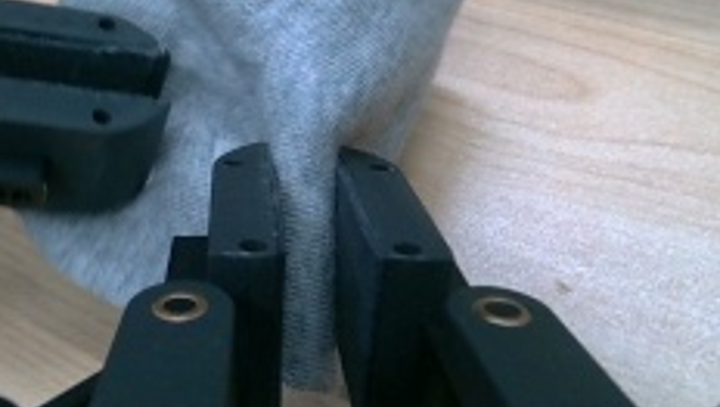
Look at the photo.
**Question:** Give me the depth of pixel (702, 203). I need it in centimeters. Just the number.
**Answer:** 12.2

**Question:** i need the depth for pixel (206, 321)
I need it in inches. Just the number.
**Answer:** 2.4

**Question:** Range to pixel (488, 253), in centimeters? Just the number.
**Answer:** 12.3

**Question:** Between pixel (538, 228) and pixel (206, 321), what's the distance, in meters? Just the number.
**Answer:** 0.076

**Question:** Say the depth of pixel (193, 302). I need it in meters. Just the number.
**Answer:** 0.065

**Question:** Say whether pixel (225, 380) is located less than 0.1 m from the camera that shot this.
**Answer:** Yes

